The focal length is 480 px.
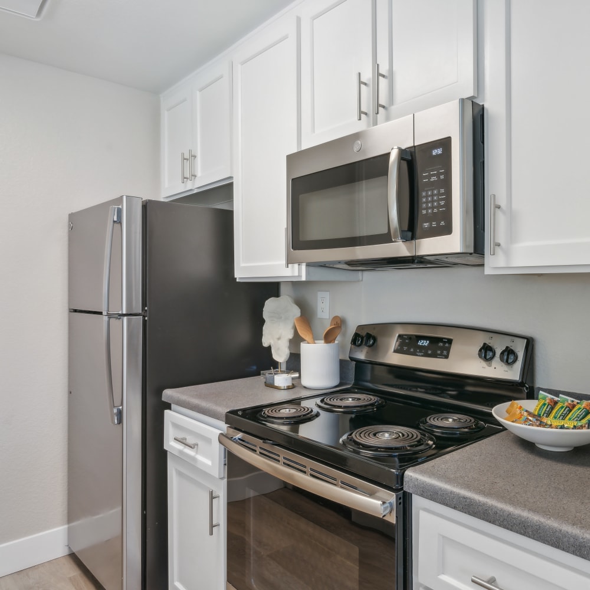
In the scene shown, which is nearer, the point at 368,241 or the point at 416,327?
the point at 368,241

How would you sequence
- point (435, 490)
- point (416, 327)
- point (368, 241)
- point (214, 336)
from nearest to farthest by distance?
point (435, 490) < point (368, 241) < point (416, 327) < point (214, 336)

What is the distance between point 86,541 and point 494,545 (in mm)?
2003

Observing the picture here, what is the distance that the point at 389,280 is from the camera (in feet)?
6.12

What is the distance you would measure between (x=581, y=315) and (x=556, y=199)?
1.29ft

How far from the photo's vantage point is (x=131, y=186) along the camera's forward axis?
2.69 meters

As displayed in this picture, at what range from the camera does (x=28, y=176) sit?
2367mm

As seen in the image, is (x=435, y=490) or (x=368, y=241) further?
(x=368, y=241)

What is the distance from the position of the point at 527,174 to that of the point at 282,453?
935 mm

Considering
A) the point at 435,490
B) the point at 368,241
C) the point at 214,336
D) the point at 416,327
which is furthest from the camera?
the point at 214,336

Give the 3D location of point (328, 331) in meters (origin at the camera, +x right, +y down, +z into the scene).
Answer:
(0.13, 0.14, 1.89)

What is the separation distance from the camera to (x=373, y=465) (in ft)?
3.45

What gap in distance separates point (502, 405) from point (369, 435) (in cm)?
37

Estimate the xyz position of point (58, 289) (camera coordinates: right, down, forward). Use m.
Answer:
(-1.21, -0.03, 2.45)

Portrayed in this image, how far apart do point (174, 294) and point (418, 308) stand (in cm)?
97

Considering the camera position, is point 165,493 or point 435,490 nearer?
point 435,490

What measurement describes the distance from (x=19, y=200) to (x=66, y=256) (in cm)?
34

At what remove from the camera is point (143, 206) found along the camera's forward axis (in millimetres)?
1918

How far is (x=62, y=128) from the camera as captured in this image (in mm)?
2469

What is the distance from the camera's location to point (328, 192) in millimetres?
1594

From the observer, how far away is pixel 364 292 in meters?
1.96

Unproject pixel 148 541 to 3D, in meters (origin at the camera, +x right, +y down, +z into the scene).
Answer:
(-0.58, 0.97, 1.90)

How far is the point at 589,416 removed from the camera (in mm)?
1111
